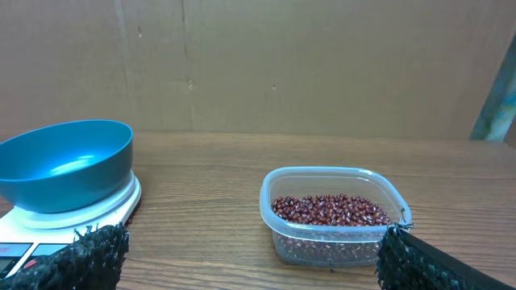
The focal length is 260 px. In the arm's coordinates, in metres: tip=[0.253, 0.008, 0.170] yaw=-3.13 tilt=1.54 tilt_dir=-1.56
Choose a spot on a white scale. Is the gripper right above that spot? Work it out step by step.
White scale: pixel (36, 234)
Spot straight below the gripper: below the image
Gap right in the image: about -0.257 m
Gap up in the image: about 0.156 m
Image right, in the arm's axes = (cos(yaw), sin(yaw)) = (cos(-3.13), sin(-3.13)) = (-1.000, -0.012)
Image up, in the arm's axes = (-sin(yaw), cos(yaw)) = (0.012, -1.000)
Move = gap right * image right + gap up * image up = -0.257 * (-1.000, -0.012) + 0.156 * (0.012, -1.000) = (0.259, -0.153) m
New position = tip + move = (0.253, 0.008) + (0.259, -0.153) = (0.512, -0.145) m
Distance to move = sqrt(0.259^2 + (-0.153)^2) = 0.301 m
Lined up (within 0.02 m)? 0.301 >= 0.02, so no
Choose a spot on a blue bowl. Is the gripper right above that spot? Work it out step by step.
Blue bowl: pixel (67, 161)
Spot straight below the gripper: below the image
Gap right in the image: about -0.293 m
Gap up in the image: about 0.278 m
Image right, in the arm's axes = (cos(yaw), sin(yaw)) = (cos(-3.13), sin(-3.13)) = (-1.000, -0.012)
Image up, in the arm's axes = (-sin(yaw), cos(yaw)) = (0.012, -1.000)
Move = gap right * image right + gap up * image up = -0.293 * (-1.000, -0.012) + 0.278 * (0.012, -1.000) = (0.296, -0.274) m
New position = tip + move = (0.253, 0.008) + (0.296, -0.274) = (0.549, -0.266) m
Distance to move = sqrt(0.296^2 + (-0.274)^2) = 0.403 m
Lined up (within 0.02 m)? 0.403 >= 0.02, so no
